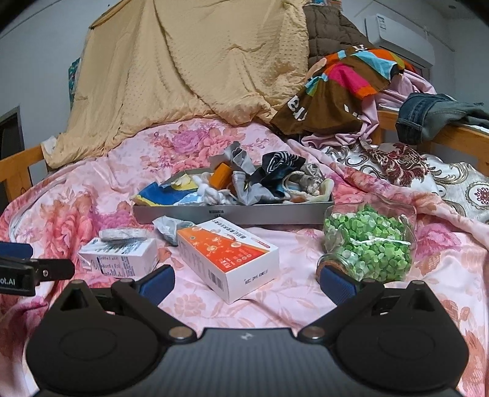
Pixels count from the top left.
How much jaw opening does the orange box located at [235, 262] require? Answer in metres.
Looks like 0.084 m.
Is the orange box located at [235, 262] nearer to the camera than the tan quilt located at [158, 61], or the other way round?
The orange box.
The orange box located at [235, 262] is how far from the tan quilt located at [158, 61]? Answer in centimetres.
I'd say 104.5 cm.
